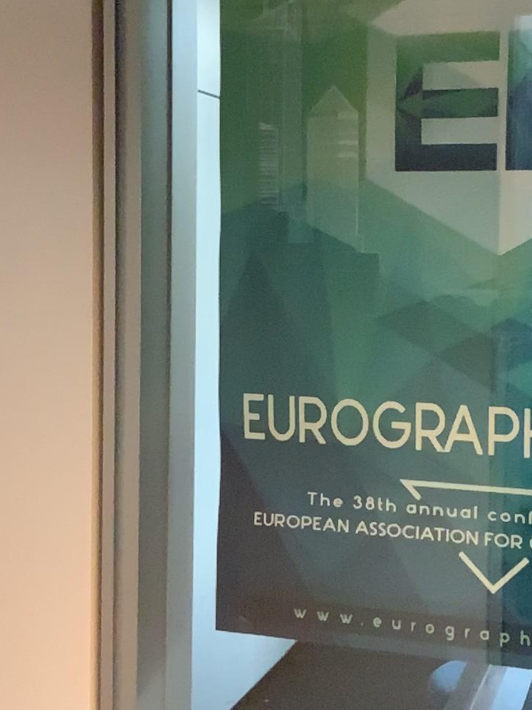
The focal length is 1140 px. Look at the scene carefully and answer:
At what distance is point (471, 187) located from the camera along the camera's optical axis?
2.49 feet

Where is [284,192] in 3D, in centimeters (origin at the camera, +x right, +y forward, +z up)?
(1, 81, 12)

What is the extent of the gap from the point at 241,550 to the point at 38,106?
13.8 inches

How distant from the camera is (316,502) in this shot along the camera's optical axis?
2.68ft

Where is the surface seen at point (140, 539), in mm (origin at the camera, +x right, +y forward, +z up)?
(-82, 764, -121)

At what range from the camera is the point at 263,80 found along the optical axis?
804mm

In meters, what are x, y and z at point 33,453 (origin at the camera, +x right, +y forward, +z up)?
(-0.15, 0.78, -0.07)

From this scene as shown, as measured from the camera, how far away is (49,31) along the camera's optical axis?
742 millimetres

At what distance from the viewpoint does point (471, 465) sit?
77 centimetres

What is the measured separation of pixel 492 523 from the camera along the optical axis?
77cm

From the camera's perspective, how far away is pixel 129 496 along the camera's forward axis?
755 mm

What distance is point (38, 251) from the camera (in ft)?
2.49

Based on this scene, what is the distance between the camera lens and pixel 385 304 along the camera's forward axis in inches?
31.1
